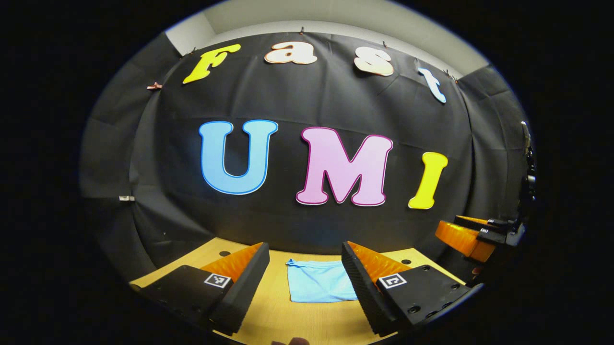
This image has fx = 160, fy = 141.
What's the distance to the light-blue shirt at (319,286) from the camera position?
39.5 cm
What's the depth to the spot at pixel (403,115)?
51.5 cm
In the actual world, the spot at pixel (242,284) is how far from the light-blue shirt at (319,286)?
50.5 cm
